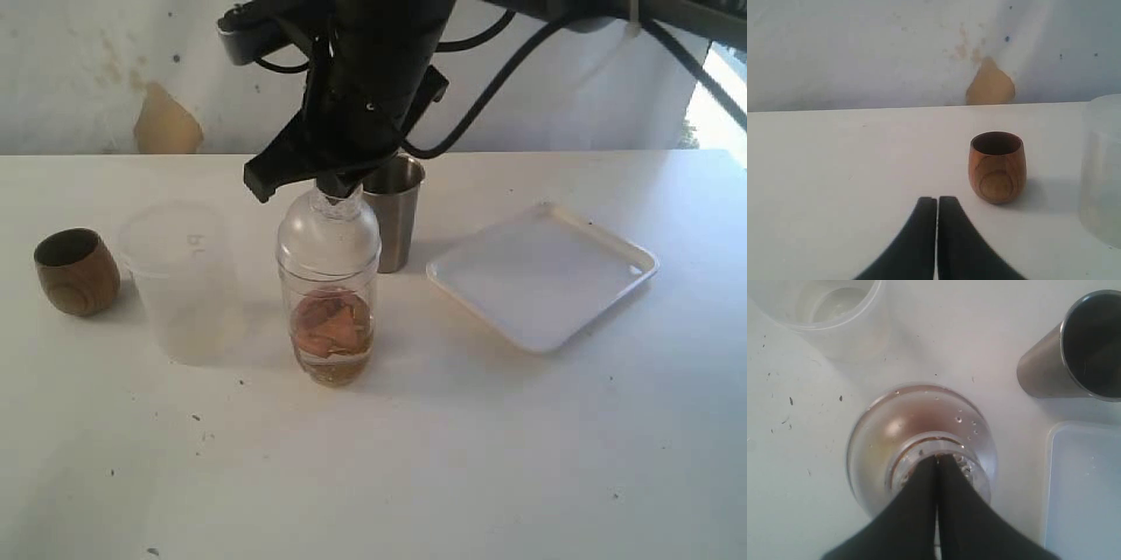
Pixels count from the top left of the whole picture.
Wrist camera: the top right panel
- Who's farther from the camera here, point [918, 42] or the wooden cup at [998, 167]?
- Point [918, 42].
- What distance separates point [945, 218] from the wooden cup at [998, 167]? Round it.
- About 30cm.
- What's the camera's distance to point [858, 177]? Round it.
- About 51cm.
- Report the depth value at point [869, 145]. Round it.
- About 61cm.
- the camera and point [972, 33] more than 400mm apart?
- Yes.
